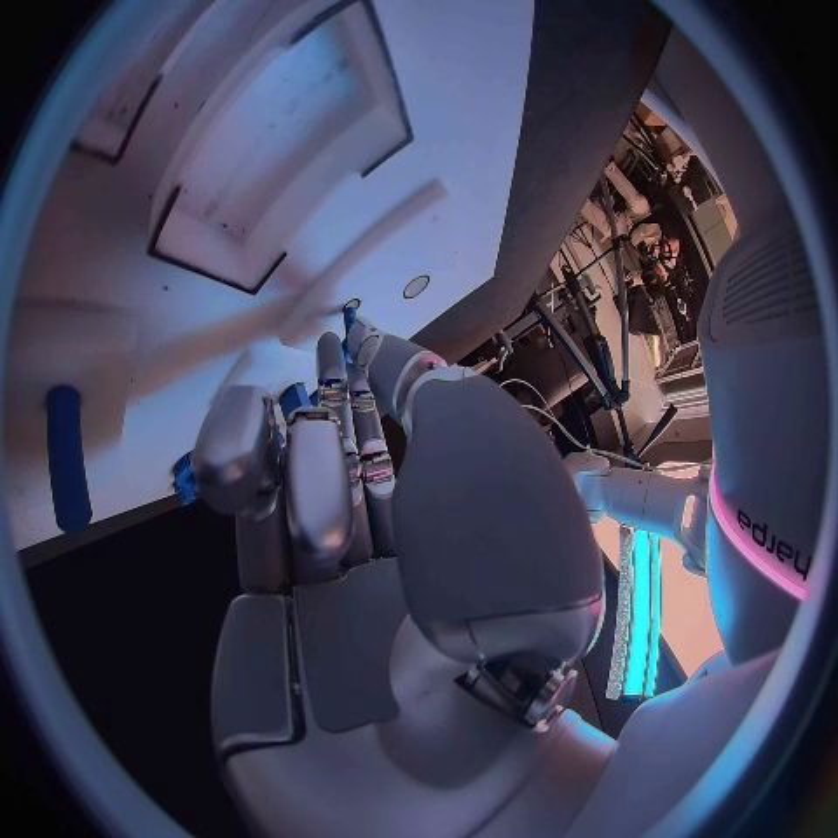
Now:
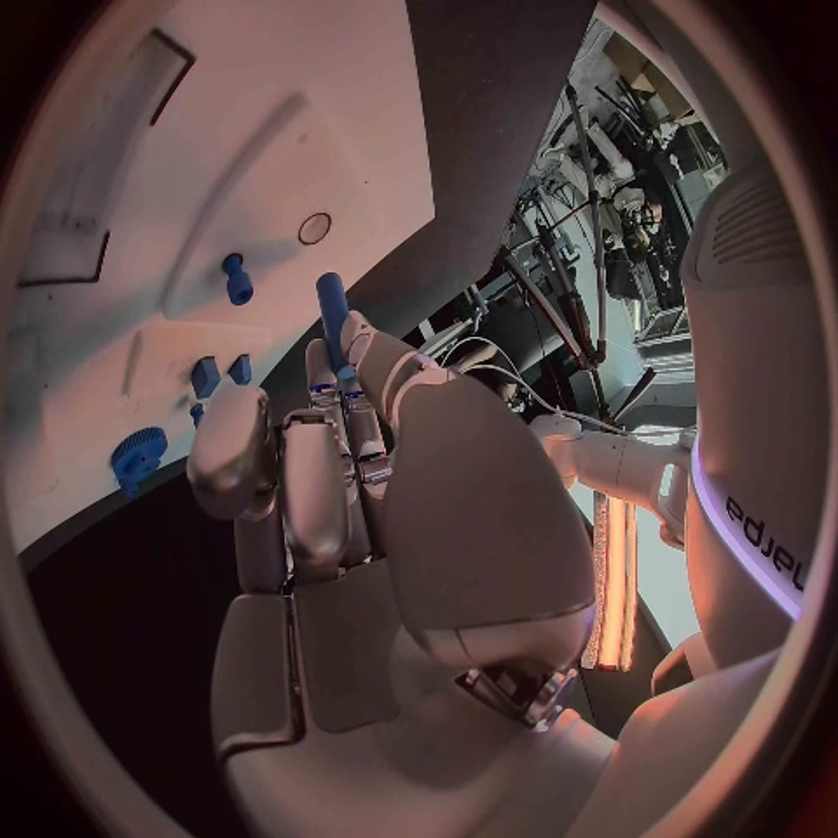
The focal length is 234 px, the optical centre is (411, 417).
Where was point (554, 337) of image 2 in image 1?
[578, 375]
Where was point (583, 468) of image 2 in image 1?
[611, 504]
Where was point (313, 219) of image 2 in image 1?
[418, 279]
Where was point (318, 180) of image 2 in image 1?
[429, 249]
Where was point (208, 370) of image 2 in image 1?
[301, 396]
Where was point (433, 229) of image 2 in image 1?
[488, 285]
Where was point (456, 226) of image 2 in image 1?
[505, 281]
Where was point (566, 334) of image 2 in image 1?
[590, 372]
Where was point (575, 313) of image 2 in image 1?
[600, 355]
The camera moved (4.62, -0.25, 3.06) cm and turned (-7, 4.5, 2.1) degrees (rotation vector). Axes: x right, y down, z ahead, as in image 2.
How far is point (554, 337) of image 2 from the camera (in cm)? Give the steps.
Same point in image 1: (578, 375)
Lens distortion: too large to triangulate
Estimated depth ~ 128.4 cm
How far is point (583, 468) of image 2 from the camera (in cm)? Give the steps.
Same point in image 1: (611, 504)
Lens distortion: too large to triangulate
Estimated depth ~ 35.0 cm
